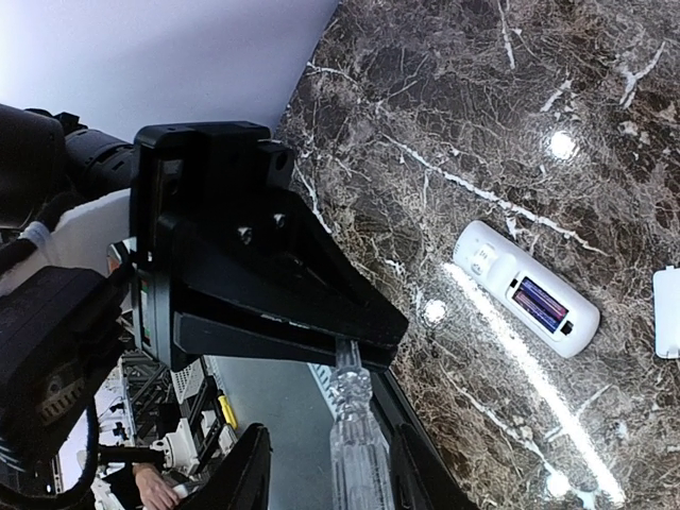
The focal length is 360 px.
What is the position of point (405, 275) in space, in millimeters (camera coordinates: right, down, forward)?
(80, 21, 379)

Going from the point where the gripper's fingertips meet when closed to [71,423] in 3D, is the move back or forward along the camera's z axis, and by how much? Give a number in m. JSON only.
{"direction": "back", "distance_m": 0.019}

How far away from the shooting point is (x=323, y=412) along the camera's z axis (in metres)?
0.471

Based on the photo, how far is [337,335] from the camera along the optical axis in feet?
0.385

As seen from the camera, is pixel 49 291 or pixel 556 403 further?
pixel 556 403

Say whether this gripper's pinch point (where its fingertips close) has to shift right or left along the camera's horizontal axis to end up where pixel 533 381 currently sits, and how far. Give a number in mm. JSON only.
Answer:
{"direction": "right", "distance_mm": 167}

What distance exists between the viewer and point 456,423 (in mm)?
311

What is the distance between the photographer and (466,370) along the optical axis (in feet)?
1.013

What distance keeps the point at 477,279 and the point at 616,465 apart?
0.651 feet

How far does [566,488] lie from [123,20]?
0.782 metres

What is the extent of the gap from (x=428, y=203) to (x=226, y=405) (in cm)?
62.3

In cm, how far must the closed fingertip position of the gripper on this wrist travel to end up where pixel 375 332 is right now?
3.9

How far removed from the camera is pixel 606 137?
0.214 m

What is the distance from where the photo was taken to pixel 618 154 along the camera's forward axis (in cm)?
20.6

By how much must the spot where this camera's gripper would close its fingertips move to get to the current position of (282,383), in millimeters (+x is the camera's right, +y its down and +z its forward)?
(-78, 154, 470)

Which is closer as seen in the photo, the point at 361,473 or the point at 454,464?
the point at 361,473

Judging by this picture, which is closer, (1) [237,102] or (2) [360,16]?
(2) [360,16]

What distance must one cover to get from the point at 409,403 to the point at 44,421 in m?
0.354

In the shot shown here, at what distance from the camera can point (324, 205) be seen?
0.502 meters

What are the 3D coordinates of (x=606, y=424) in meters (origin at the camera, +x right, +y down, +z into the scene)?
(0.208, 0.127, 0.199)

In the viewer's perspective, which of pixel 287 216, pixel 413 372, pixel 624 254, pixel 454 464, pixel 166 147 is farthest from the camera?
pixel 413 372

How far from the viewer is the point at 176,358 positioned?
136 millimetres

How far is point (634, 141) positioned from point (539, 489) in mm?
290

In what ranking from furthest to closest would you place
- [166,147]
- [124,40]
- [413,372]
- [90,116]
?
1. [90,116]
2. [124,40]
3. [413,372]
4. [166,147]

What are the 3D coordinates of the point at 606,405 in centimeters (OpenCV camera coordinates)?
(20.7, 11.2, 20.2)

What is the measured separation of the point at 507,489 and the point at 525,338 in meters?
0.143

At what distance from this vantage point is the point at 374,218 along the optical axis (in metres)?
0.420
